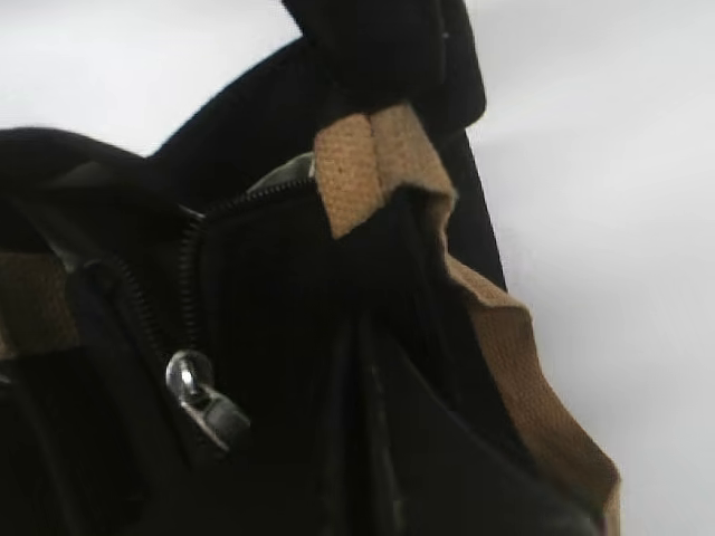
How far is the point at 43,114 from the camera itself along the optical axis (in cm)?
36.7

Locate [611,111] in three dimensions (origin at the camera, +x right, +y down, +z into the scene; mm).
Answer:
(154, -84, 338)

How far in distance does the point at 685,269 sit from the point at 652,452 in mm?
105

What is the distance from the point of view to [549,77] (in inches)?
13.63

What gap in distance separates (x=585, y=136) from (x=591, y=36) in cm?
6.7

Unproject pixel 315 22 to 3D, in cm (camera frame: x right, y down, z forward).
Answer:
(-0.9, -4.5, 11.1)

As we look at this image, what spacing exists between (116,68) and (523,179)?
27.7 cm

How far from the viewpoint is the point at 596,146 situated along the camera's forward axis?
0.336 metres

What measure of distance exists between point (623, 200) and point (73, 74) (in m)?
0.364

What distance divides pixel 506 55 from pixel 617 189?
0.357ft

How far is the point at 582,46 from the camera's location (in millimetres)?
348

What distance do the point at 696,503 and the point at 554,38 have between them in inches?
11.15

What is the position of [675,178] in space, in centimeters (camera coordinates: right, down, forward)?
(18.7, -4.1, 32.7)

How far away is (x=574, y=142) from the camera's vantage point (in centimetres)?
33.7

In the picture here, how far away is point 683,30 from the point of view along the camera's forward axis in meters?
0.342

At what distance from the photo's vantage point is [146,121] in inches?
14.24

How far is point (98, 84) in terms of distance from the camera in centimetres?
36.9

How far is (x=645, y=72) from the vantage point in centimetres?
34.0
